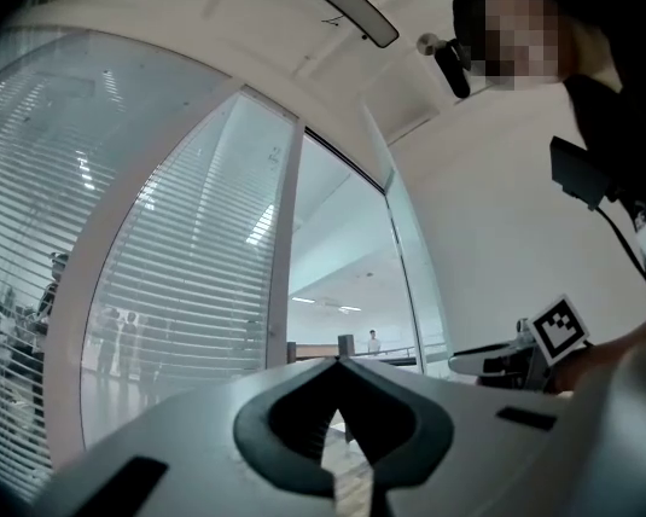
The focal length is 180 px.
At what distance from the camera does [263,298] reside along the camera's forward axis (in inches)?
18.29

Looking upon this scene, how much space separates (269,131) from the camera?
0.769 metres

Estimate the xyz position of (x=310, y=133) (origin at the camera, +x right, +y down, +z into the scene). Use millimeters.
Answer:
(-89, -818, 1066)

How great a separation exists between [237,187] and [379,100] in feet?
7.994

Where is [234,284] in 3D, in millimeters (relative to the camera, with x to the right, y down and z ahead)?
(-220, 63, 430)

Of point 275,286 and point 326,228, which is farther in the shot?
point 326,228

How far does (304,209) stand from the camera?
3.487m

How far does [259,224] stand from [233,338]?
33.4 cm

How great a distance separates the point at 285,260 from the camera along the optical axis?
0.554m

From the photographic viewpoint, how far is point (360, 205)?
250.9cm

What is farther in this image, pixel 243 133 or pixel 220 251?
pixel 243 133

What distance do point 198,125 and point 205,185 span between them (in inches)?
11.19

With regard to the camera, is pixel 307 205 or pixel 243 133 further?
pixel 307 205

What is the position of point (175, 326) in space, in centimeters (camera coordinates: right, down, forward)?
(-30.6, 13.6, 30.7)

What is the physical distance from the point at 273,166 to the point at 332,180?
246.9 cm

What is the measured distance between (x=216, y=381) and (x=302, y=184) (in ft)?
10.147

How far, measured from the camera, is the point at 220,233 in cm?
45.2

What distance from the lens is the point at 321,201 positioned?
331.7 cm

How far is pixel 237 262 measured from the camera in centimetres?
45.5

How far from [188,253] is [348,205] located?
2563 mm

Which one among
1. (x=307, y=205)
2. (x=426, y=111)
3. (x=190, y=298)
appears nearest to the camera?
(x=190, y=298)

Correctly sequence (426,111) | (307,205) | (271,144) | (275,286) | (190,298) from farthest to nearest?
(307,205) > (426,111) > (271,144) > (275,286) > (190,298)

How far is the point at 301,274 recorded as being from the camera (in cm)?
305.3
